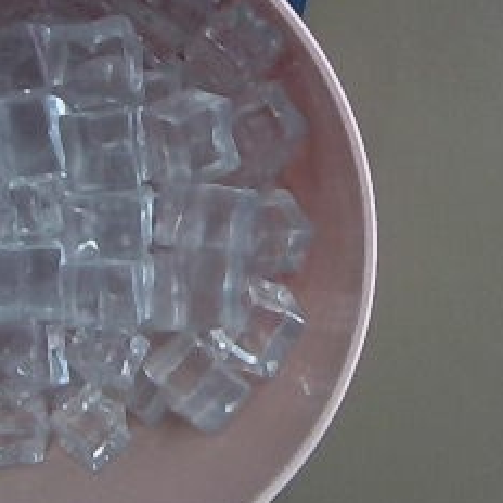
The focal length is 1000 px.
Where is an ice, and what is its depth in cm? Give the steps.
Position in the image: (187, 367)
Edge pixels: (160, 344), (228, 417)
Size in pixels = √((228 − 160)² + (417 − 344)²) = 100 px
Real size ≈ 3.1 cm
Distance = focal length × real size ÷ size in pixels = 1000 × 3.1 ÷ 100 = 31.0 cm
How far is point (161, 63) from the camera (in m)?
0.301
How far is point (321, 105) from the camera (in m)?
0.282
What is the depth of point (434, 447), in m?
0.373
